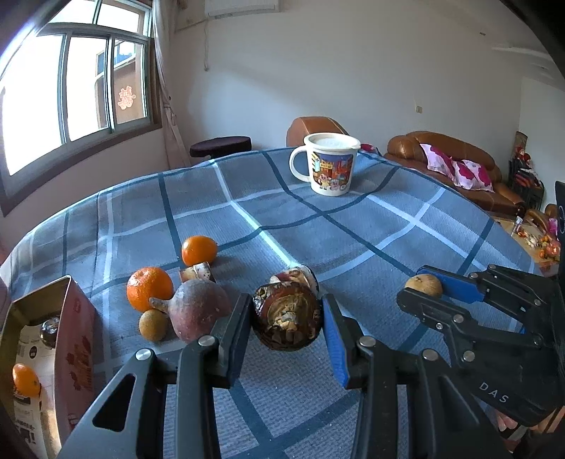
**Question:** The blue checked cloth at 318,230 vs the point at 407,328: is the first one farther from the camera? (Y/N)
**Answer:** Y

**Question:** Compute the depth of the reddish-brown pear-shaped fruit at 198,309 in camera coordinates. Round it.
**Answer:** 13 cm

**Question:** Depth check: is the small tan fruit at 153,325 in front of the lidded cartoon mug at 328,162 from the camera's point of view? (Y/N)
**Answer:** Y

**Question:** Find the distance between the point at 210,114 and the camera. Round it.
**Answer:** 206 cm

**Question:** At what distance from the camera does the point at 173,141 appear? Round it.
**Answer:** 195 cm

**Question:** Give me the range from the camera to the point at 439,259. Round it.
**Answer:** 23 cm

